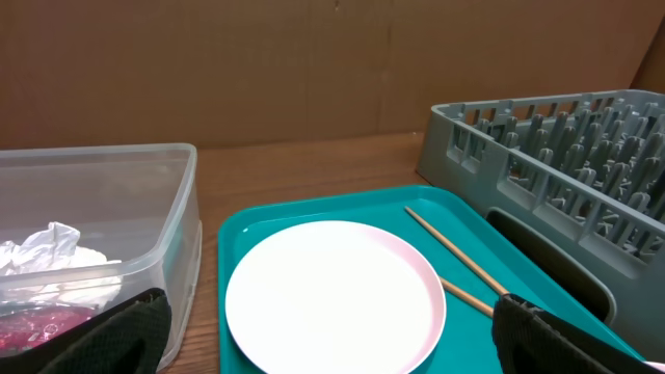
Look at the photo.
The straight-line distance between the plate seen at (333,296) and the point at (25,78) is 0.531 metres.
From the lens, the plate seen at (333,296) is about 0.305 metres away.
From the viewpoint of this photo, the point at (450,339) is 0.276 metres away.
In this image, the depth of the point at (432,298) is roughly 0.294 metres.
